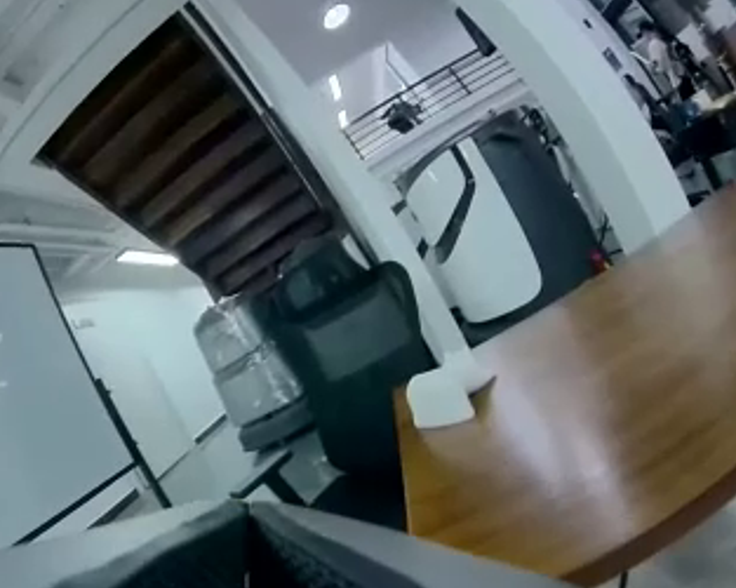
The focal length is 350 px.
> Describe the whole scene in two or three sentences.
This is a tilted view of an indoor workspace, with a shiny brown wooden table at the right and a dark office chair beside it. Behind them are the underside of a dark staircase, white pillars, a plastic-wrapped stack and a large white and dark object. A whiteboard stands at the left, and people are visible in the background at the upper right.
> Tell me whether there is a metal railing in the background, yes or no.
Yes, there is.
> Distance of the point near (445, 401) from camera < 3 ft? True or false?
true
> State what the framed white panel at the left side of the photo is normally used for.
Writing and drawing with markers.
